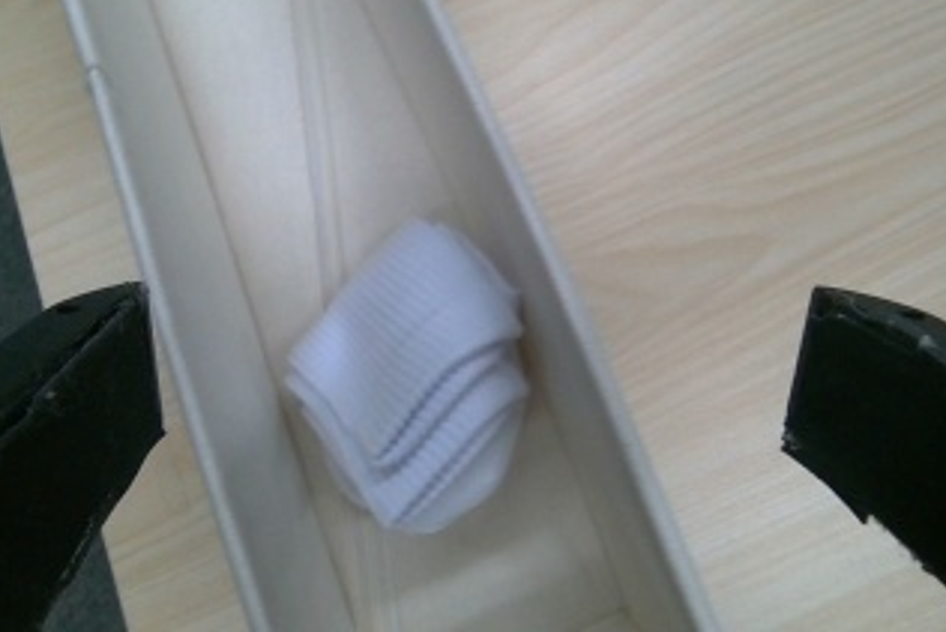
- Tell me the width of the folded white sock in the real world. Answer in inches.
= 3.3
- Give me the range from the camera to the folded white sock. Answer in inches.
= 8.1
